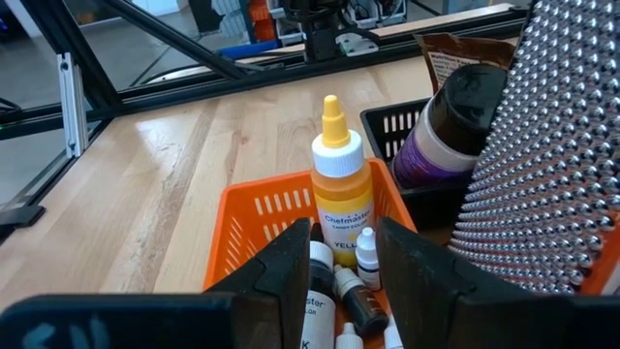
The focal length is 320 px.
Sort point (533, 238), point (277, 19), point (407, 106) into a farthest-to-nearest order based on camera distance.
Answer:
point (277, 19), point (407, 106), point (533, 238)

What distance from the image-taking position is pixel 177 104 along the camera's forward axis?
1.657 ft

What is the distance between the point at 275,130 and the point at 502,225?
11.89 inches

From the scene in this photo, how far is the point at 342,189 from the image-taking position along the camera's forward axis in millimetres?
169

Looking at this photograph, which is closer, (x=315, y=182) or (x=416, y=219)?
(x=315, y=182)

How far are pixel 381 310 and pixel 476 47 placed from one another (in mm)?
164

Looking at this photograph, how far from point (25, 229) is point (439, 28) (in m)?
0.622

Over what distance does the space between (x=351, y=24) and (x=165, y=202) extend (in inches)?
14.93

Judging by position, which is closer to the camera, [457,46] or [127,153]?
[457,46]

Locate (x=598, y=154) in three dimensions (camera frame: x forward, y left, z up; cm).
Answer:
(8.1, -7.5, 0.6)

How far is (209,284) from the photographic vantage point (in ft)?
0.524

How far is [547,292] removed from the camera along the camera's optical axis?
0.104 meters

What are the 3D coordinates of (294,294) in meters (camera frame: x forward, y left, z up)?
(0.072, 0.004, -0.027)

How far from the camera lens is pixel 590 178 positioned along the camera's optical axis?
0.276ft

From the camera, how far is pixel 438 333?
0.064 m

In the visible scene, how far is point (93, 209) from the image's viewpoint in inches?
12.75

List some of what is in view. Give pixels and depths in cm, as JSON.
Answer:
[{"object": "yellow-capped bottle", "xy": [333, 194], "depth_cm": 17.2}, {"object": "grater", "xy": [542, 154], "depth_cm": 9.7}]

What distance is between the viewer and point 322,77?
19.33 inches
